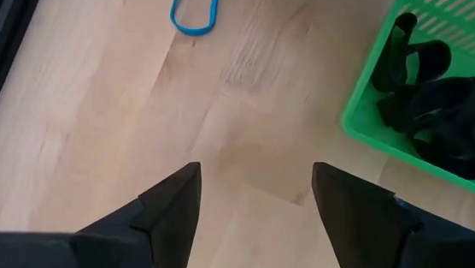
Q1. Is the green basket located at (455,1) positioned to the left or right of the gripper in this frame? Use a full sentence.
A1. To bring the tool in line with the green basket located at (455,1), nudge it right.

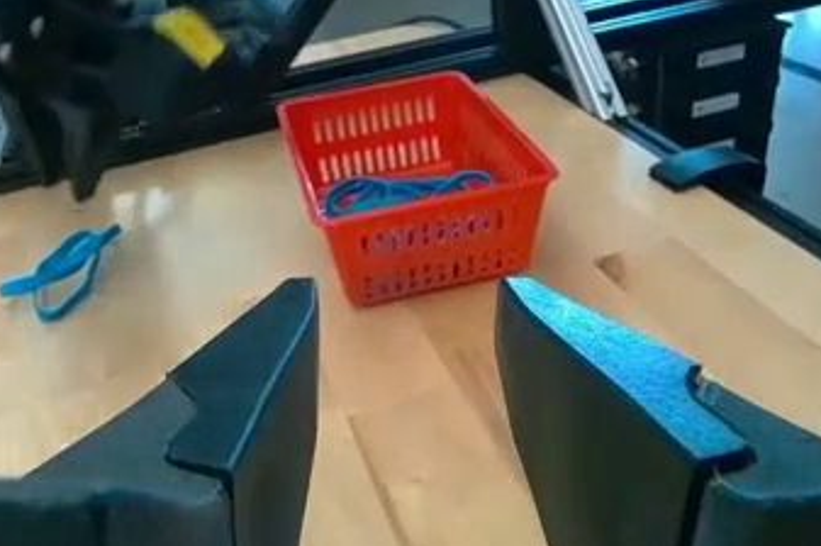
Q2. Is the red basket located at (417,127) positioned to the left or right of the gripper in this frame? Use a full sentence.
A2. To bring the tool in line with the red basket located at (417,127), nudge it right.

